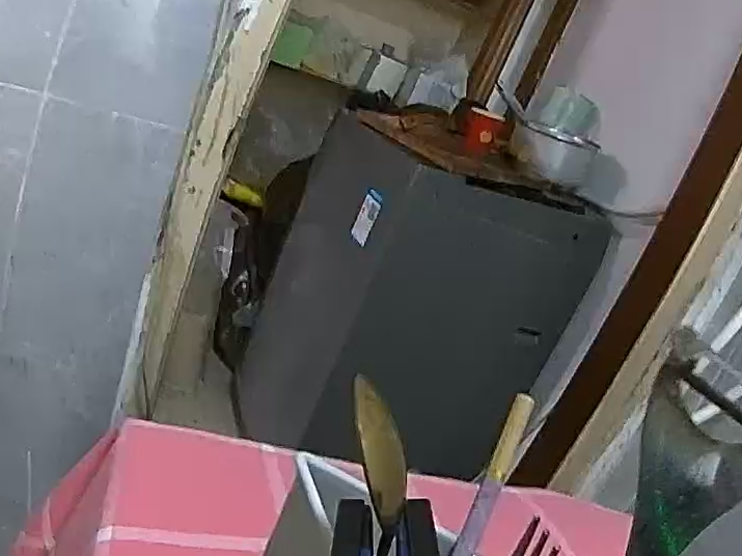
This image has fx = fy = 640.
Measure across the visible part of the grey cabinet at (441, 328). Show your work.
Physical span ≈ 64.9 cm
Edges: (277, 264), (542, 368)
Span in pixels = √((542 - 277)² + (368 - 264)²) = 285 px
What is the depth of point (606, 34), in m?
1.432
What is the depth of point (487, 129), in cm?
121.3
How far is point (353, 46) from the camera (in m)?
1.747
